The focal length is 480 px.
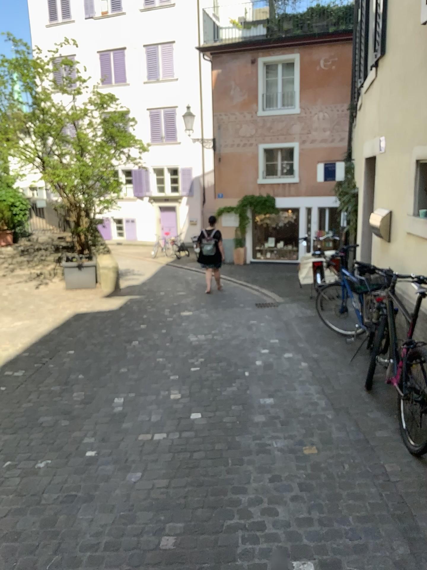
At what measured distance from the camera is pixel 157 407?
388 cm

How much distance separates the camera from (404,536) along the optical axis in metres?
2.25

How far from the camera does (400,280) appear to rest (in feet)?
14.6

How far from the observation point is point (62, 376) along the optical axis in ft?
15.6

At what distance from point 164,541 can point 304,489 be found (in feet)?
2.68

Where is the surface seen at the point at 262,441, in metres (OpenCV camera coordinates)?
(0.32, 1.06, 3.22)

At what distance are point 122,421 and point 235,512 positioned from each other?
4.75ft

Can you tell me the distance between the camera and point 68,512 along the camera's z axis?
101 inches

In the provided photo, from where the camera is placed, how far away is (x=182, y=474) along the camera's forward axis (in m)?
2.87

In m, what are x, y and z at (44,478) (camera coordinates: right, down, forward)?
(-1.03, 1.18, 2.90)

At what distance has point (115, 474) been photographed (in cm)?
291

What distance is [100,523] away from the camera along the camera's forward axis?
2451 millimetres

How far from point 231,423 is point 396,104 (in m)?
3.35

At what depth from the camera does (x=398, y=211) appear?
4637 millimetres

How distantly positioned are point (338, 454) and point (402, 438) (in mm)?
496

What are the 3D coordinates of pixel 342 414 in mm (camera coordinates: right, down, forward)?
(957, 976, 3584)

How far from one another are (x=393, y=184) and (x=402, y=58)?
1151mm
